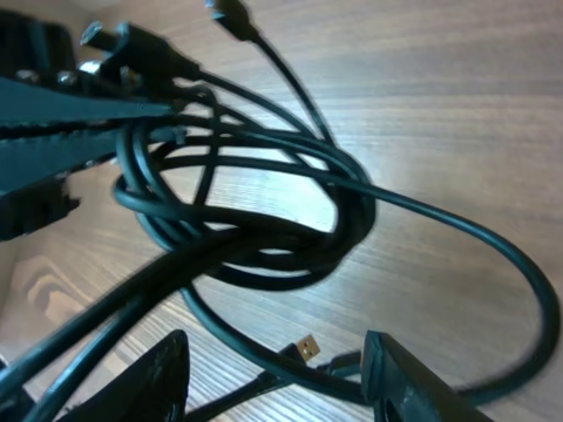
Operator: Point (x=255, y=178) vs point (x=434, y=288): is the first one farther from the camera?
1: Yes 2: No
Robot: 1
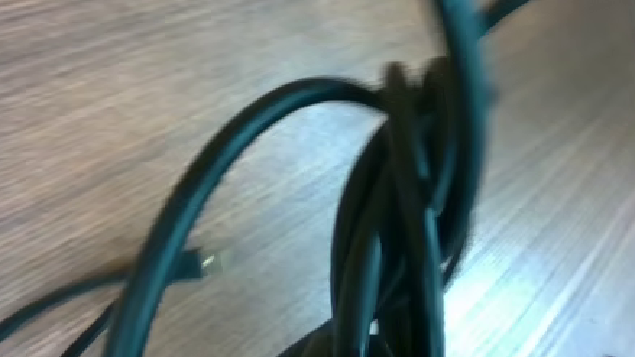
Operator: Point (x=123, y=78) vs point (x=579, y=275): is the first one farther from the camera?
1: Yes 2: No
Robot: 2
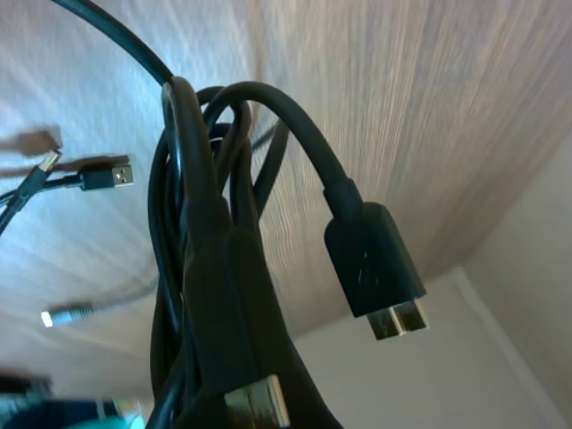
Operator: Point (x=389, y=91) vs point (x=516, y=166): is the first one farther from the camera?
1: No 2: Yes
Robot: 1
